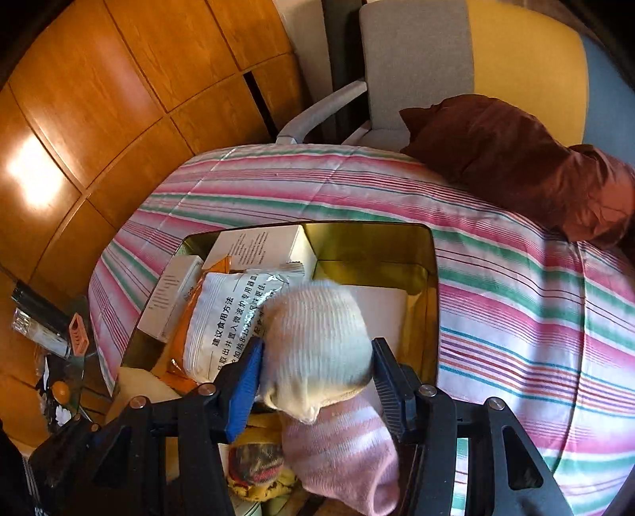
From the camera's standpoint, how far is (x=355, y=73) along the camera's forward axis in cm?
71.4

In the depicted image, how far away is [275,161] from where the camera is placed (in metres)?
0.42

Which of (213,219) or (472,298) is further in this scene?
(213,219)

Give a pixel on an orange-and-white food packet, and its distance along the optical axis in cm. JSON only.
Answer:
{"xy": [226, 322], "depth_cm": 14.7}

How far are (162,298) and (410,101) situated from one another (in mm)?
940

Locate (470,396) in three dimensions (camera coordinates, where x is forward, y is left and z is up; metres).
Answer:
(0.137, -0.116, -0.092)

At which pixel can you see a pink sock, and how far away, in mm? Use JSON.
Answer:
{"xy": [341, 453], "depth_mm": 98}

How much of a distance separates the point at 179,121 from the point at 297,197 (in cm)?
75.0

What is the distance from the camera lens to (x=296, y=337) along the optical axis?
106 millimetres

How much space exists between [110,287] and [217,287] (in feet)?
1.50

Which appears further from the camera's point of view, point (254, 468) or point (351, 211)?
point (351, 211)

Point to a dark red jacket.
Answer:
(516, 159)

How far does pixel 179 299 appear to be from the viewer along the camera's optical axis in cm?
22.0

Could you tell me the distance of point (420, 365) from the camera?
0.16 m

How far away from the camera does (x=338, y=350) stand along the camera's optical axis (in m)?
0.10

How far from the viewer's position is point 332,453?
0.324 feet

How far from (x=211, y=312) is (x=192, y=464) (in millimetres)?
116

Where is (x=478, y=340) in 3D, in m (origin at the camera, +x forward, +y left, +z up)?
(0.157, -0.131, -0.053)

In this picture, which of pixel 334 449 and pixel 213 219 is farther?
pixel 213 219

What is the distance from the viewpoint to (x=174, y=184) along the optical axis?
55.2 cm

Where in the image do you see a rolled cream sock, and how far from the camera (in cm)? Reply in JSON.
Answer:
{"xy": [316, 341], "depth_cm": 10.5}
